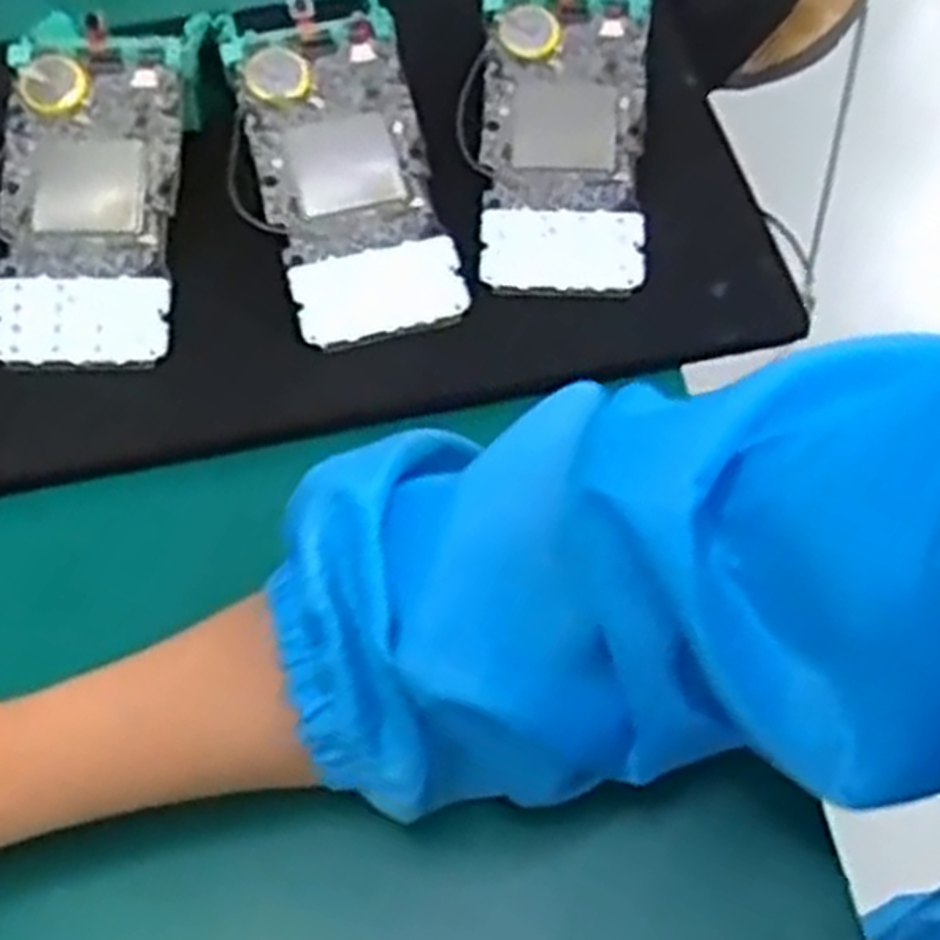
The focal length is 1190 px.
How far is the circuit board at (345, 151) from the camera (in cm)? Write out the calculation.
Opposite edges: (293, 0), (388, 337)
True span ≈ 14.3 cm
Span in the image = √((388 - 293)² + (337 - 0)²) = 350 px
Depth = focal length × true span / span in the image = 1190 × 14.3 / 350 = 48.6 cm
